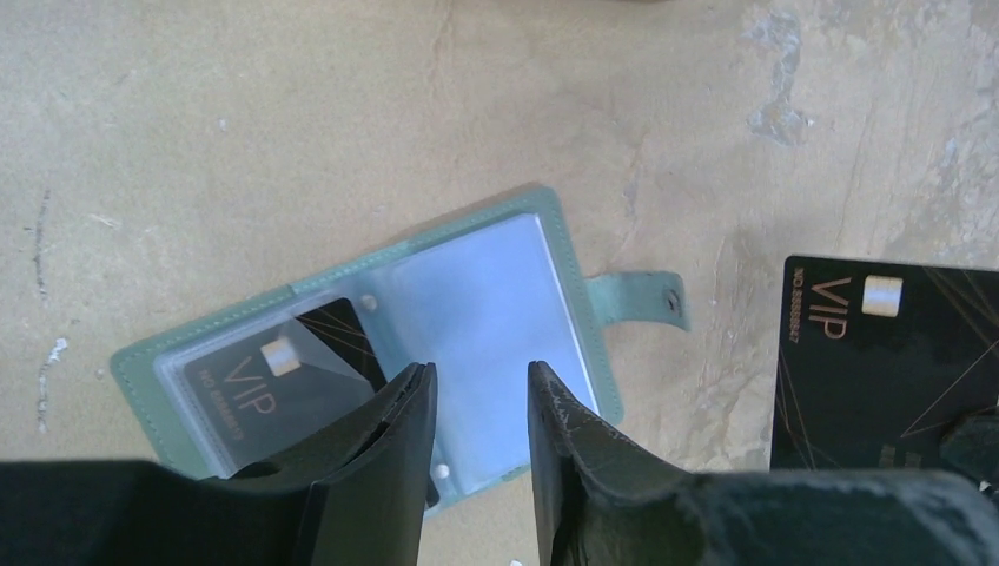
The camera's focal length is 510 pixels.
Straight-line range from the fingertips to the thin credit card at column 890, row 324: twelve centimetres.
The axial distance from the jaws to the card holder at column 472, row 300 is four centimetres.
